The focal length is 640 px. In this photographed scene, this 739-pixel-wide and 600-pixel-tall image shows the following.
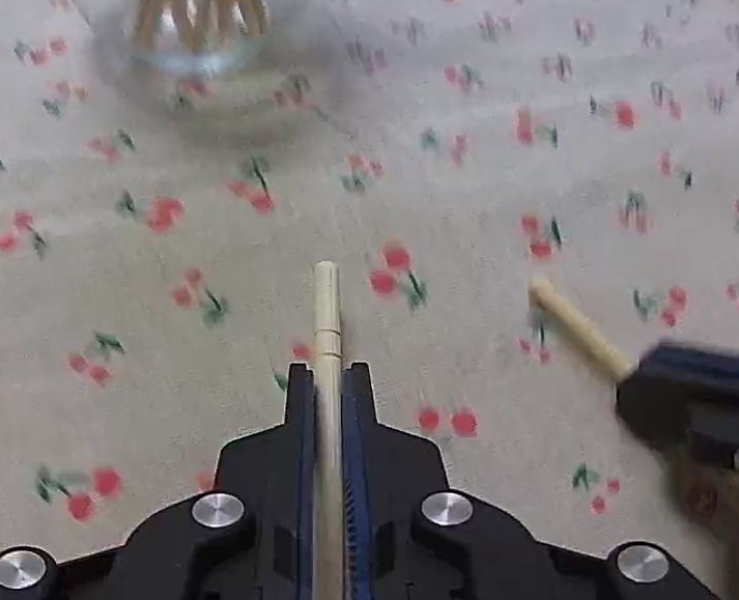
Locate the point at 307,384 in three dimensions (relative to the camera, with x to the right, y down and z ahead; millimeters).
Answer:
(-12, 16, 122)

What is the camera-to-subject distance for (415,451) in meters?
0.104

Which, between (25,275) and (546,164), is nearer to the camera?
(25,275)

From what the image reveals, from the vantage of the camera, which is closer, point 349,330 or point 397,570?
point 397,570

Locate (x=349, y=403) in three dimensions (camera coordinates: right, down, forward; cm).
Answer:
(-0.3, 1.9, 11.5)

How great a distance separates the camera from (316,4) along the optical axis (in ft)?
0.731

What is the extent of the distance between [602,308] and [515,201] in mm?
41

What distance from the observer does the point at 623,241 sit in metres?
0.183

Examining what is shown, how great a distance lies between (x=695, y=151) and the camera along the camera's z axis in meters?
0.208

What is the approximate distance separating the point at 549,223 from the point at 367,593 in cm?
13.3

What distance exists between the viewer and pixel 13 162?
0.547 ft

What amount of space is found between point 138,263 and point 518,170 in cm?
11.5

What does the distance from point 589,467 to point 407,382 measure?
50 mm

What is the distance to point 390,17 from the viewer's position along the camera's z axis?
0.224 m

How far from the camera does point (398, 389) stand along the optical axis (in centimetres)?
15.0

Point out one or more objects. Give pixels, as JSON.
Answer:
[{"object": "chopstick", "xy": [323, 565]}]

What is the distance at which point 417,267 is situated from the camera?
16.9 centimetres
